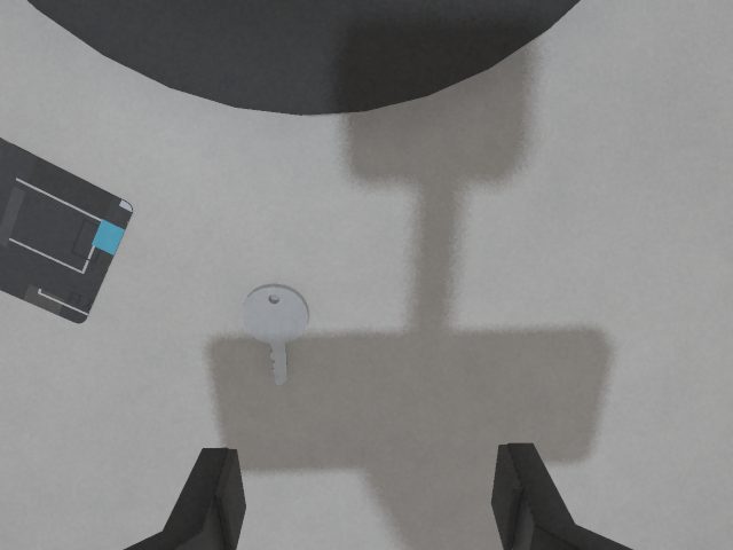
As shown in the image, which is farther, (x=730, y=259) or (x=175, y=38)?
(x=730, y=259)

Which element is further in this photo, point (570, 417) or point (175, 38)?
point (570, 417)

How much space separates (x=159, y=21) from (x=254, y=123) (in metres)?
0.038

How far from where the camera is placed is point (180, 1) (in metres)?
0.142

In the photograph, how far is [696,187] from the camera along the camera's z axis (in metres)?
0.181

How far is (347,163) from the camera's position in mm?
174

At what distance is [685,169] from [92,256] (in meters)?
0.208

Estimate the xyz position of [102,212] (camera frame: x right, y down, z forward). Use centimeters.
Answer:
(-9.0, -2.1, 17.7)

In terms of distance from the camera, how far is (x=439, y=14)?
0.474 feet

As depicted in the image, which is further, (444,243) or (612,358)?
(612,358)

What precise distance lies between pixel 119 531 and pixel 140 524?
0.011m

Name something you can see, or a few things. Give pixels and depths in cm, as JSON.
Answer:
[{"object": "key", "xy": [276, 321], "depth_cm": 19.5}]

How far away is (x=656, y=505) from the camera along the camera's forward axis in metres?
0.247

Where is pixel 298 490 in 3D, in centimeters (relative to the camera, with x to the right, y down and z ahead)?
(-3.1, 9.7, 23.6)

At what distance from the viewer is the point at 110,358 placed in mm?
203

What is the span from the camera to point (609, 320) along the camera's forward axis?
20.3 centimetres

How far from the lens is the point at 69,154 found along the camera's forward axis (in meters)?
0.170

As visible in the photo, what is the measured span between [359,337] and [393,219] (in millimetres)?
49
